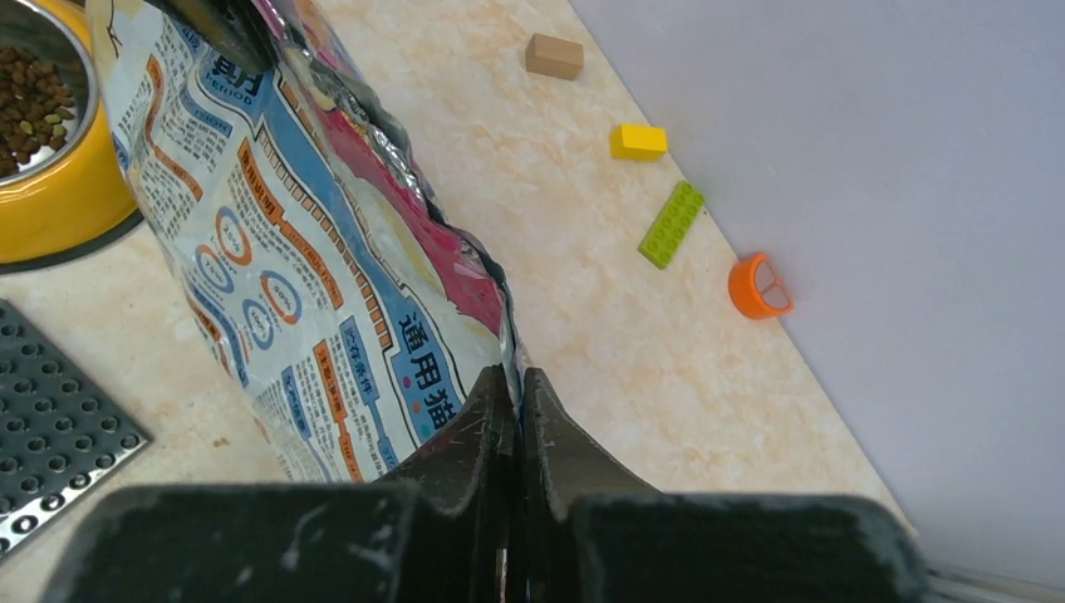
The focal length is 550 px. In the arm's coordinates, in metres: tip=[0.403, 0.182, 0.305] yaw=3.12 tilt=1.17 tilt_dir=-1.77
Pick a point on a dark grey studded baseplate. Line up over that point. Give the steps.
Dark grey studded baseplate: pixel (72, 436)
Going straight down, the gripper lands at: (375, 426)
Offset right in the picture ≈ -0.182 m
Offset up in the picture ≈ -0.010 m
Picture right, in the arm's axes = (cos(yaw), sin(yaw)) = (cos(3.12), sin(3.12)) = (-1.000, 0.022)
Picture up, in the arm's axes = (-sin(yaw), cos(yaw)) = (-0.022, -1.000)
Move = offset right * picture right + offset up * picture up = -0.182 * (-1.000, 0.022) + (-0.010) * (-0.022, -1.000) = (0.182, 0.006) m
New position = tip + move = (0.403, 0.182) + (0.182, 0.006) = (0.585, 0.188) m
Length of the move = sqrt(0.182^2 + 0.006^2) = 0.182 m
Lined up before moving (within 0.02 m)? 0.182 >= 0.02, so no
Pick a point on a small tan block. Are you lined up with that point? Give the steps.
Small tan block: pixel (553, 55)
Going straight down, the gripper lands at: (375, 426)
Offset right in the picture ≈ 0.131 m
Offset up in the picture ≈ 0.340 m
Picture right, in the arm's axes = (cos(yaw), sin(yaw)) = (cos(3.12), sin(3.12)) = (-1.000, 0.022)
Picture up, in the arm's axes = (-sin(yaw), cos(yaw)) = (-0.022, -1.000)
Move = offset right * picture right + offset up * picture up = 0.131 * (-1.000, 0.022) + 0.340 * (-0.022, -1.000) = (-0.138, -0.337) m
New position = tip + move = (0.403, 0.182) + (-0.138, -0.337) = (0.265, -0.155) m
Length of the move = sqrt((-0.138)^2 + (-0.337)^2) = 0.364 m
Lined up (within 0.02 m)? 0.364 >= 0.02, so no
